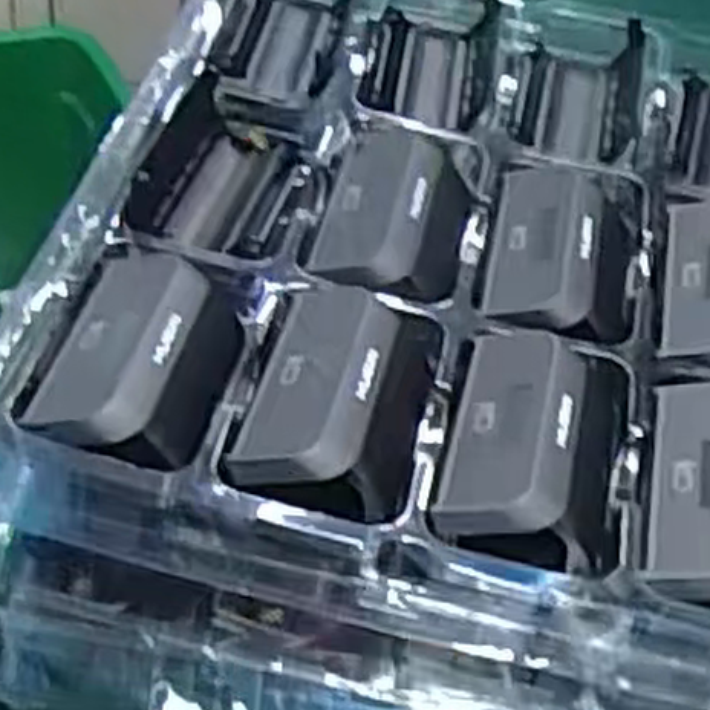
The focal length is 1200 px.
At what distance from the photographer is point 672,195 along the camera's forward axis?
0.447m

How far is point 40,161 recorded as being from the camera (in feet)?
3.226

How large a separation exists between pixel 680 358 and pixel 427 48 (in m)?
0.194

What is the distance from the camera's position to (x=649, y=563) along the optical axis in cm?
32.3

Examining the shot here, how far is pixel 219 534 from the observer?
1.107ft

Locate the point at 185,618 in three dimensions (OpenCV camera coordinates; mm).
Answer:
(-52, 81, 363)

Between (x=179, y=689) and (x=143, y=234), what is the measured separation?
0.146m

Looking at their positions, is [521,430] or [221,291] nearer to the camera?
[521,430]

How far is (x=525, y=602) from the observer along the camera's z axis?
329 millimetres

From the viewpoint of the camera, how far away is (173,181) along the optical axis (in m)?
0.425

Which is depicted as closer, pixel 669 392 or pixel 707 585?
pixel 707 585

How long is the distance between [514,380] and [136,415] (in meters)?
0.112

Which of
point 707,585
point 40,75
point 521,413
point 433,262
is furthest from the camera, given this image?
point 40,75

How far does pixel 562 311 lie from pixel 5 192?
28.18 inches

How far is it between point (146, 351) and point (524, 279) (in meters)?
0.124

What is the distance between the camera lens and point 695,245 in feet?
1.366

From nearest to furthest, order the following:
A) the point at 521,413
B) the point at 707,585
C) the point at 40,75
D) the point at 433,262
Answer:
1. the point at 707,585
2. the point at 521,413
3. the point at 433,262
4. the point at 40,75

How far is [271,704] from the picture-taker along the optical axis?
1.199 ft

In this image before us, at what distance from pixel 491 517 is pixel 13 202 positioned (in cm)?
76.7

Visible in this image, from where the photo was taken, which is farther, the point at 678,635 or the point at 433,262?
the point at 433,262

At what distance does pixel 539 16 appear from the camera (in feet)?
1.687

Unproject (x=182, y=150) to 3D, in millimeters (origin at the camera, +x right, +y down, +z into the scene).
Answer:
(-62, -73, 435)

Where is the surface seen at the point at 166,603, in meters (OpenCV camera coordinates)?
(-0.058, 0.076, 0.363)
